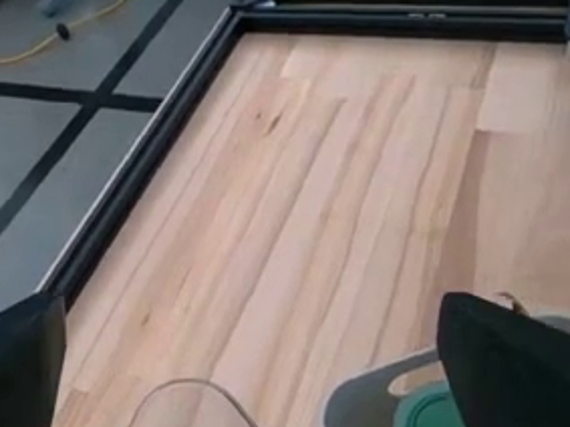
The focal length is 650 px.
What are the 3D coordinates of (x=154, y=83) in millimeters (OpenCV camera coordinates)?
(-439, -434, 2139)

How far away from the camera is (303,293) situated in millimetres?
460

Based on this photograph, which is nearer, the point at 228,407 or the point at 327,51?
the point at 228,407

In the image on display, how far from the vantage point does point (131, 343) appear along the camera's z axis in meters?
0.453

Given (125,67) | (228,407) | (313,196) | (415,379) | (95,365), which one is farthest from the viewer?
(125,67)

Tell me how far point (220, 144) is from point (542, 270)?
277 millimetres

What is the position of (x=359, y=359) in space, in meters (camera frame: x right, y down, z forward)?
(0.045, 0.092, 0.421)

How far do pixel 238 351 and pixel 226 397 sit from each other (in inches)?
1.34

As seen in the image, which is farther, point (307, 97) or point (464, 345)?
point (307, 97)

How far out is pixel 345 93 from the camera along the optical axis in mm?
597

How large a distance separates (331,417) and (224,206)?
0.811ft

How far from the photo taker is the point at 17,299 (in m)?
1.598

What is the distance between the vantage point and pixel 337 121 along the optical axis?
57.3 centimetres

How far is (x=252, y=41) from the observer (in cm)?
67.7

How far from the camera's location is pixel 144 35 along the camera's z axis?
2.357m

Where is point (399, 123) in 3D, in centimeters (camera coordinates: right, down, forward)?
(9.3, -7.5, 55.9)

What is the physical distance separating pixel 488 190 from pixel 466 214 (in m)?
0.028

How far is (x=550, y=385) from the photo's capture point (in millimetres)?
83

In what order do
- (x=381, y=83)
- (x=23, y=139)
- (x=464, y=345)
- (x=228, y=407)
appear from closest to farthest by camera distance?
(x=464, y=345) → (x=228, y=407) → (x=381, y=83) → (x=23, y=139)

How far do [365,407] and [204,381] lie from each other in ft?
0.458

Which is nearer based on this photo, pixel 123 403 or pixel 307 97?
pixel 123 403

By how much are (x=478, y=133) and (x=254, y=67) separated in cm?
22.7

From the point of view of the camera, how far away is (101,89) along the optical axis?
85.15 inches
